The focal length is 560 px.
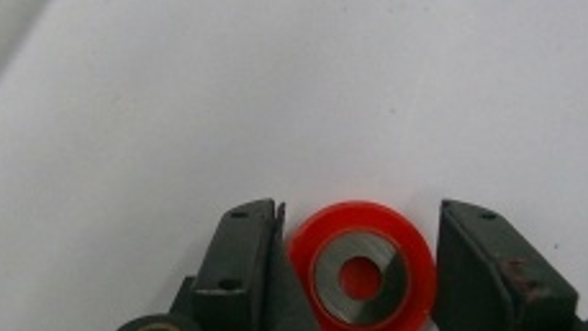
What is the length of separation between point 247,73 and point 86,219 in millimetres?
45

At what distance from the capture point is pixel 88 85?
119 millimetres

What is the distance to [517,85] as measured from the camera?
0.121 meters

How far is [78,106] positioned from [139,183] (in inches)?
0.84

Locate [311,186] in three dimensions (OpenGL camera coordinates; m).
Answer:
(0.004, -0.004, -0.114)

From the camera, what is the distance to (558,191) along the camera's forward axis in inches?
4.52

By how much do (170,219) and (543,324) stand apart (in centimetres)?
7.2

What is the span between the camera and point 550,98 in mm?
120

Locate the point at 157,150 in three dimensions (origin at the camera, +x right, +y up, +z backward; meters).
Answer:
(-0.028, 0.003, -0.116)

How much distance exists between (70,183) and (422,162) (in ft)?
0.236

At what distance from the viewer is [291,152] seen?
0.381 ft

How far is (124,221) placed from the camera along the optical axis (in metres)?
0.112

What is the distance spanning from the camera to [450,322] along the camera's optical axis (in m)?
0.090

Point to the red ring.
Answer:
[363, 280]

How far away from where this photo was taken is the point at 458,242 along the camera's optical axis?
0.085 meters
